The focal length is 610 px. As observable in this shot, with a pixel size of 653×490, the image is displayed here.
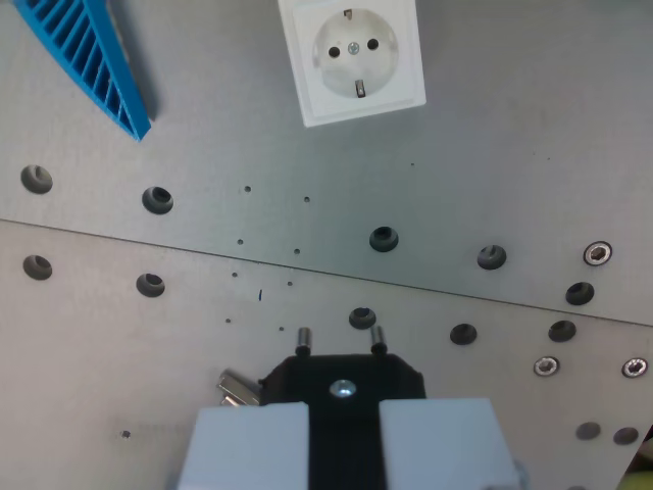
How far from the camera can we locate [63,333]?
0.42 meters

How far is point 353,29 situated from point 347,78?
0.078 ft

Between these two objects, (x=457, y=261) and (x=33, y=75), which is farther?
(x=457, y=261)

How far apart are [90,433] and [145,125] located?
0.26m

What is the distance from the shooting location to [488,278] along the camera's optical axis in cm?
40.2

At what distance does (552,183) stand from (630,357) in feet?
0.50

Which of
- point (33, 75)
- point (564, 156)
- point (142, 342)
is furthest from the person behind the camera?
point (142, 342)

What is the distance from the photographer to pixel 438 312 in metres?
0.41

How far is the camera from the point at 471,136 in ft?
1.17

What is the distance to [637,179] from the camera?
37.1cm

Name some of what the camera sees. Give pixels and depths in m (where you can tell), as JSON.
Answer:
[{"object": "black plug", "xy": [307, 378]}, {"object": "grey metal plate", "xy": [490, 153], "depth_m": 0.363}, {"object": "white socket", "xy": [352, 58], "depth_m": 0.305}]

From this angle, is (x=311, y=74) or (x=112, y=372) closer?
(x=311, y=74)

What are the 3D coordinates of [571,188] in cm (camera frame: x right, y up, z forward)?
(14.5, 3.7, 37.4)

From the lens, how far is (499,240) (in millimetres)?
390

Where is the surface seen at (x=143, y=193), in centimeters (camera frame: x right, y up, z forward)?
(-11.2, 3.4, 37.4)

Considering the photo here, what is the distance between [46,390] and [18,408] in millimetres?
30

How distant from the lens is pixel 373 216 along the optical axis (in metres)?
0.38

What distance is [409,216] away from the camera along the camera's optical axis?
0.38 m
